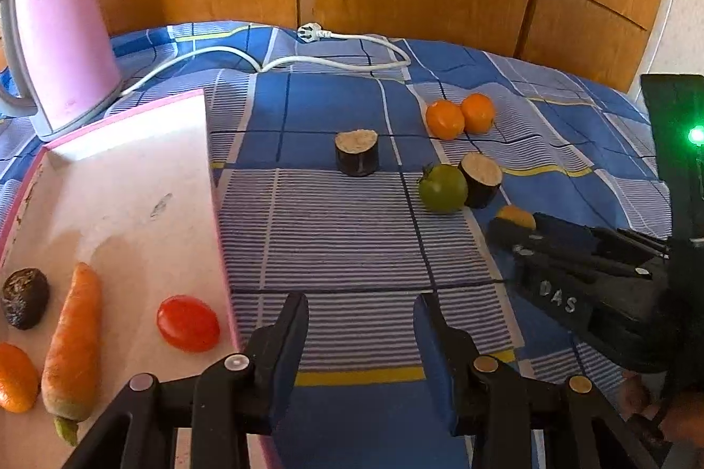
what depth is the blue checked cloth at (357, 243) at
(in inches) The depth is 7.7in.
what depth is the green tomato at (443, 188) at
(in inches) The depth is 7.9in.
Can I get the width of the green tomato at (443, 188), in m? Roughly 0.033m.
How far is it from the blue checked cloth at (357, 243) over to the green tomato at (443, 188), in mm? Somewhere around 64mm.
